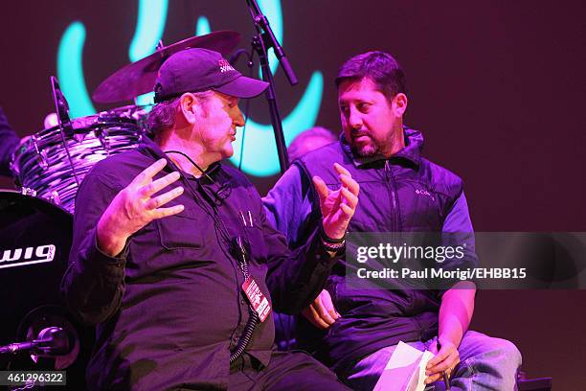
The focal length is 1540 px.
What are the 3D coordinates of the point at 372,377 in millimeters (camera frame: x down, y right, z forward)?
(627, 276, 5328)

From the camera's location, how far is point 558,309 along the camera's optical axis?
358 inches

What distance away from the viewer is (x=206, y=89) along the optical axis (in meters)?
5.11

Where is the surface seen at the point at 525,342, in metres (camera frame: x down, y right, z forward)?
(0.87, 1.37, 9.08)

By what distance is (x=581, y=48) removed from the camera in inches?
368

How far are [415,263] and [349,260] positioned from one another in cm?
31

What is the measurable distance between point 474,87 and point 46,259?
4571 millimetres

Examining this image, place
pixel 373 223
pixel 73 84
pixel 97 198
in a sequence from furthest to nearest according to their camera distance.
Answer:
pixel 73 84 > pixel 373 223 > pixel 97 198

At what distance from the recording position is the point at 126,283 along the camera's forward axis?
442 centimetres

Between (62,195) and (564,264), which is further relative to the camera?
(564,264)

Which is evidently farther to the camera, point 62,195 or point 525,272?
point 525,272

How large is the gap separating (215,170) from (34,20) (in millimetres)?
2947

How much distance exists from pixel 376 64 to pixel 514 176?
3.10 meters

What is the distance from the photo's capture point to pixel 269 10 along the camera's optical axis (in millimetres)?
8703

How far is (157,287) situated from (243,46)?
172 inches

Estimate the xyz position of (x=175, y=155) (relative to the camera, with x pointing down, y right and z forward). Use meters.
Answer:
(-0.13, -0.39, 5.11)

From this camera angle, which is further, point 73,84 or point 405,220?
point 73,84

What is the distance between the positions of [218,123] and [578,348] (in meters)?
4.53

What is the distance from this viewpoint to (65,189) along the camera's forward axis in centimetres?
606

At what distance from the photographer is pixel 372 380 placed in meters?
5.32

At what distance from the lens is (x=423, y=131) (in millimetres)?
9172

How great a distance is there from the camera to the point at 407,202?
6.01 metres

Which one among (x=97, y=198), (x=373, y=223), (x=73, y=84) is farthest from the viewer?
(x=73, y=84)
